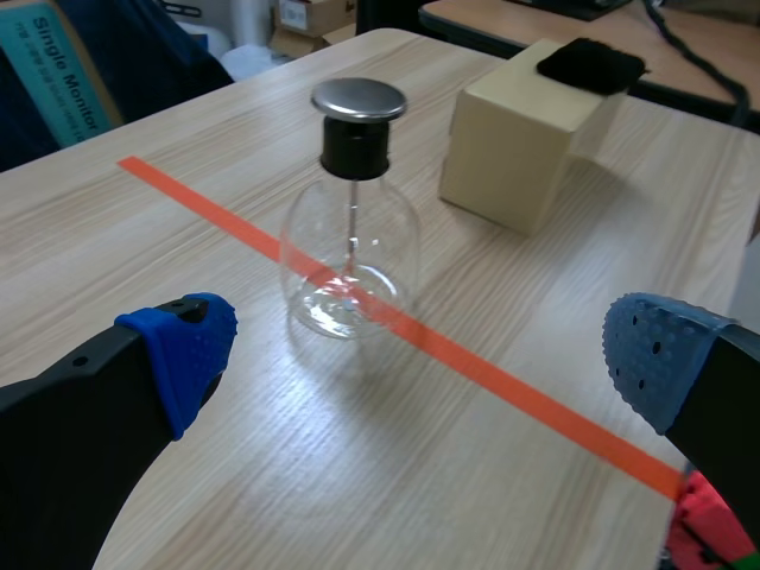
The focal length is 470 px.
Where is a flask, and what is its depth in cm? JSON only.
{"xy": [349, 238], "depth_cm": 27.6}
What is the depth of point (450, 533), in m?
0.24
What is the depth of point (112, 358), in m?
0.07
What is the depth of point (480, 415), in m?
0.29
